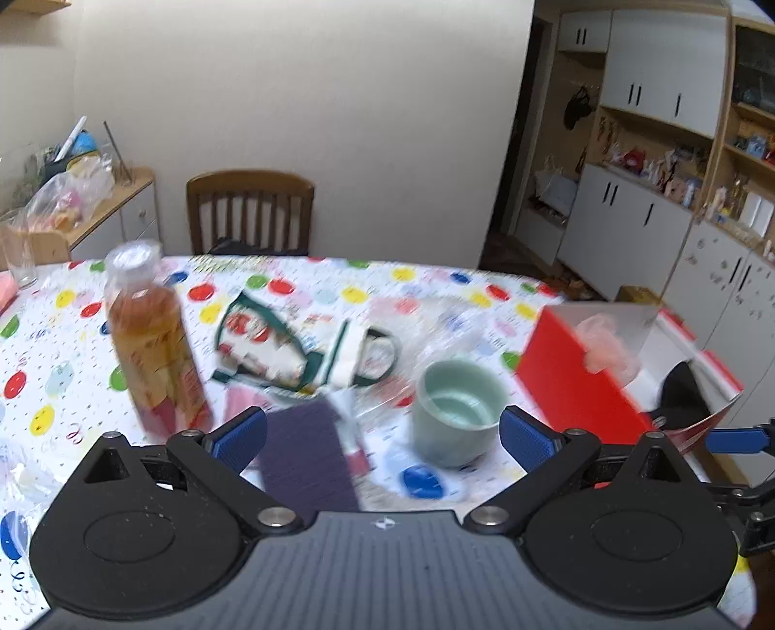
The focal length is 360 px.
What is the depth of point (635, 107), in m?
1.59
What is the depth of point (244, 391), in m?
0.31
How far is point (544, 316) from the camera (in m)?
0.39
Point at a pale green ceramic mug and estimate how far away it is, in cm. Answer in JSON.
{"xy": [461, 399], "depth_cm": 35.6}
